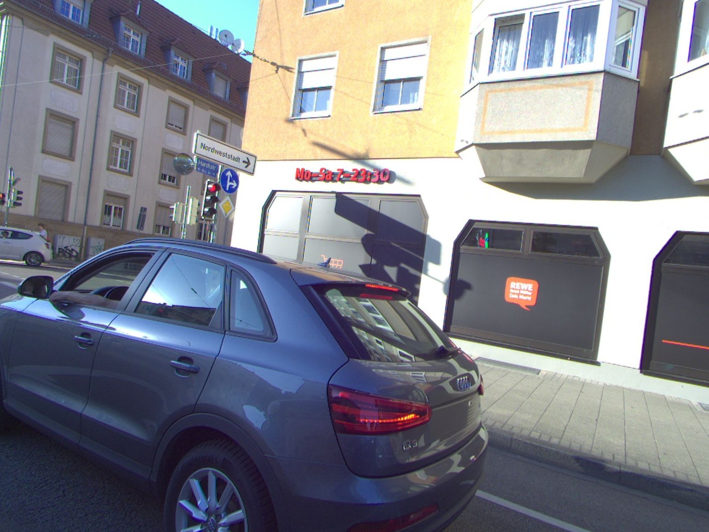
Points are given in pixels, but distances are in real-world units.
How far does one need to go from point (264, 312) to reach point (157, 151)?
28552mm

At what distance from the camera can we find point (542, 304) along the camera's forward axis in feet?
28.2

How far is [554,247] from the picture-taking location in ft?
29.8

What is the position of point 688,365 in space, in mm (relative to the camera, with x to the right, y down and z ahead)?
(5708, 1632, 7372)

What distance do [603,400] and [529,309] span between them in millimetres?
2396

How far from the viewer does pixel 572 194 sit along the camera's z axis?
843cm

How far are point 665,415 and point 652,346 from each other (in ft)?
5.89

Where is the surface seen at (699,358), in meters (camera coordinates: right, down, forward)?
(5.84, 1.50, 7.32)

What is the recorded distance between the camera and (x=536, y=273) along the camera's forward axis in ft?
28.5

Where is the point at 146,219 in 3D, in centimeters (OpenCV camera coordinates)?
(-1317, -280, 2784)

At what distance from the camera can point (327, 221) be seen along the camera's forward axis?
11.2 metres

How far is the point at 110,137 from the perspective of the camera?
2574cm

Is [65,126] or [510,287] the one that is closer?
[510,287]

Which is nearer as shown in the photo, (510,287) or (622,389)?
(622,389)

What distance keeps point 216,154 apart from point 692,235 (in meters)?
9.67

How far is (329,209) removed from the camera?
11.2 m

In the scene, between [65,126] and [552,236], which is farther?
[65,126]

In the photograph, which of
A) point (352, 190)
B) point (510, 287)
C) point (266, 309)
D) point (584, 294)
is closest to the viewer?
point (266, 309)

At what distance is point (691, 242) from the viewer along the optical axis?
7.48 m

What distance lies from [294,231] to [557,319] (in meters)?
6.73

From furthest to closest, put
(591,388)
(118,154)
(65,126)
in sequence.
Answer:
(118,154), (65,126), (591,388)

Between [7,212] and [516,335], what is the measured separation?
2282 cm

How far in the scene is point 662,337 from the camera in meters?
7.60
